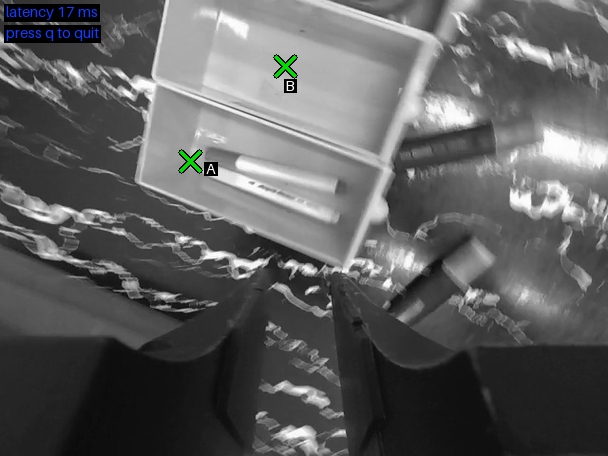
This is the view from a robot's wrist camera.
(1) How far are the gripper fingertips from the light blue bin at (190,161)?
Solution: Right now, the light blue bin at (190,161) is 8.7 inches from the gripper tips.
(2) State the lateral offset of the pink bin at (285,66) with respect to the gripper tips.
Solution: The lateral offset of the pink bin at (285,66) from the gripper fingertips is 0.6 inches left.
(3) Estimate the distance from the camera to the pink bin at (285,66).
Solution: Looking through the camera, the pink bin at (285,66) is about 11.5 inches away.
